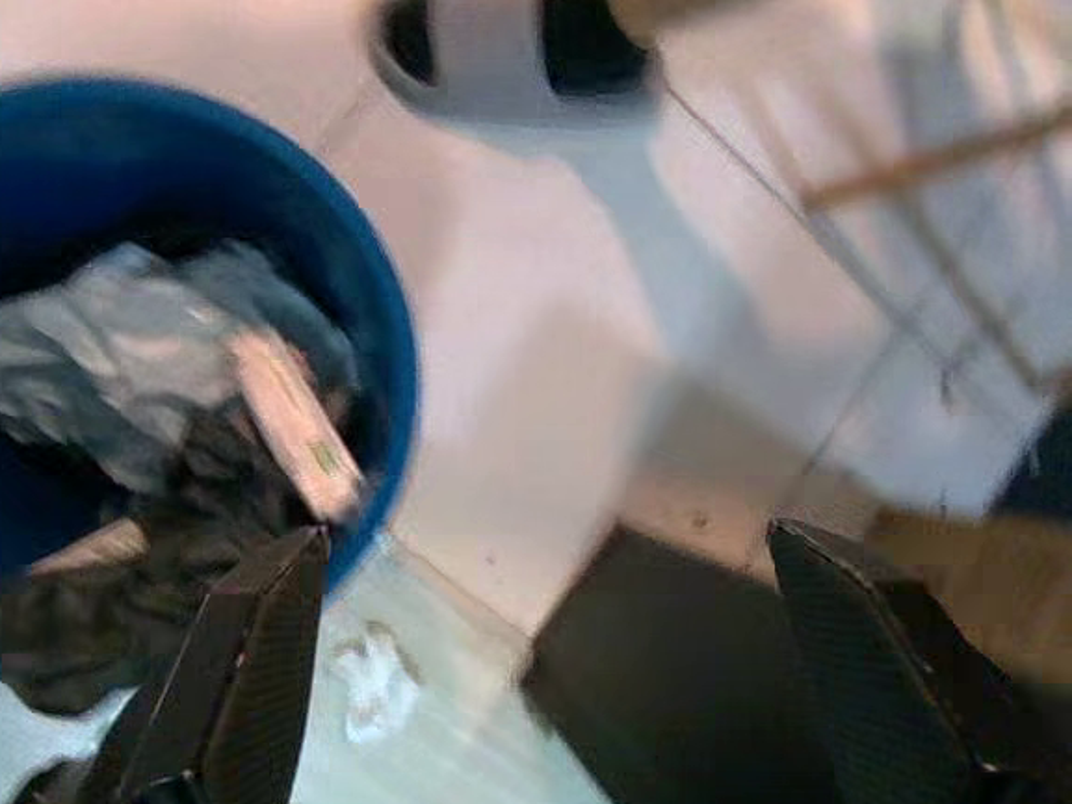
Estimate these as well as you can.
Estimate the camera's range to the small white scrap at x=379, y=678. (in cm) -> 65cm
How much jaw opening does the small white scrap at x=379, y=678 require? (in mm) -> 60mm
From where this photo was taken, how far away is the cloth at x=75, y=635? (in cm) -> 37cm
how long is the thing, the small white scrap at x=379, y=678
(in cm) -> 10cm
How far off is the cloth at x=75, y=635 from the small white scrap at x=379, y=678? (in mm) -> 322mm
